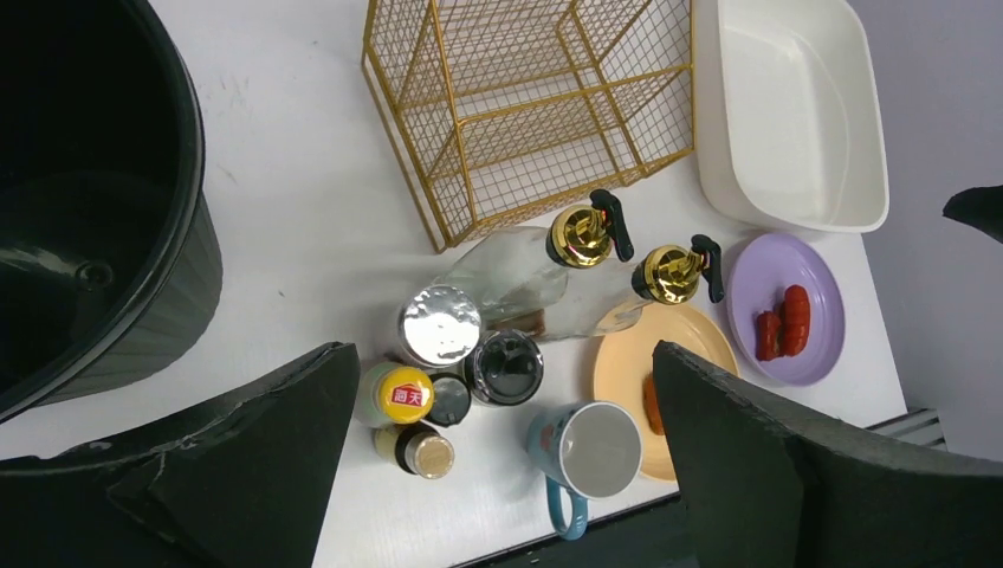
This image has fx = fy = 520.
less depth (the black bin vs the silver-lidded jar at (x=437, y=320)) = the silver-lidded jar
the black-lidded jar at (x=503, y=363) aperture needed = 6.7 cm
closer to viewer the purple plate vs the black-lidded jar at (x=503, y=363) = the black-lidded jar
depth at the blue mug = 44.1 cm
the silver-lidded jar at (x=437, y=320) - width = 6.0 cm
